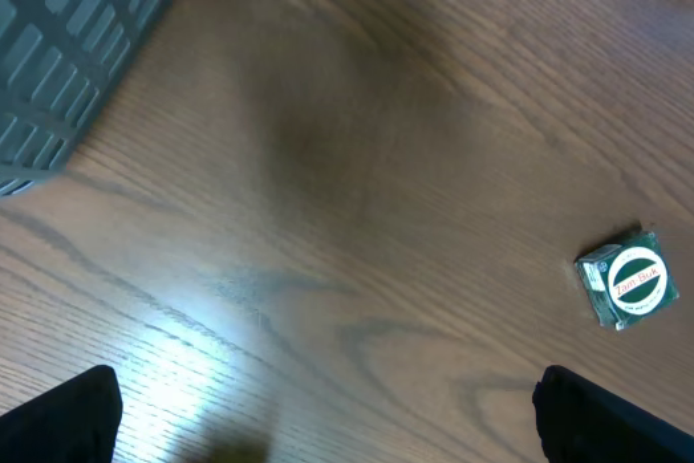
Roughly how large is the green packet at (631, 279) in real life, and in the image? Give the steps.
Physical span ≈ 6.8 cm
Opposite edges: (589, 298), (667, 264)
Apparent span = sqrt((667 - 589)^2 + (298 - 264)^2) = 85 px
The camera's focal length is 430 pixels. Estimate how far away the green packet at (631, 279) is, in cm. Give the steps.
Depth = focal length * physical span / apparent span = 430 * 6.8 / 85 = 34.4 cm
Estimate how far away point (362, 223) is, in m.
0.341
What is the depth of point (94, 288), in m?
0.312
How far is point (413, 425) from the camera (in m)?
0.351
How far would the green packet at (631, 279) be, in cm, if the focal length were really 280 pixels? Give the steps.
Depth = focal length * physical span / apparent span = 280 * 6.8 / 85 = 22.4 cm
